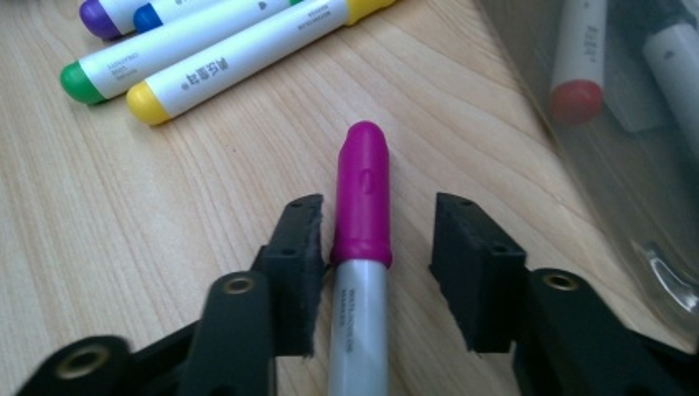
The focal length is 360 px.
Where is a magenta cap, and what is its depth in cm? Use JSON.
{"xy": [363, 216], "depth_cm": 8.6}
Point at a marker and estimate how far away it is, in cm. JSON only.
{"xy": [200, 76], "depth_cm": 12.5}
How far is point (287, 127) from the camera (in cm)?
13.1
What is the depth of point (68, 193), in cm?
11.9
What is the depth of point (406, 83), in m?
0.140
